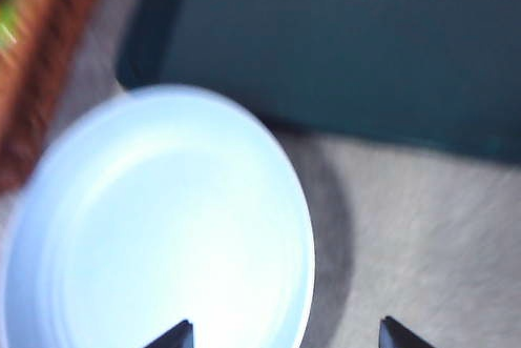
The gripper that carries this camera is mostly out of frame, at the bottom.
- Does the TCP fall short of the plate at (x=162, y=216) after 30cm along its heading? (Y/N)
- N
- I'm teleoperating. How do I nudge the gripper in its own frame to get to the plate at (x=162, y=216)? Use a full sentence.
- In the end effector's own frame, reaching the plate at (x=162, y=216) takes a move of 3.0in left, 1.2in down and 6.4in forward.
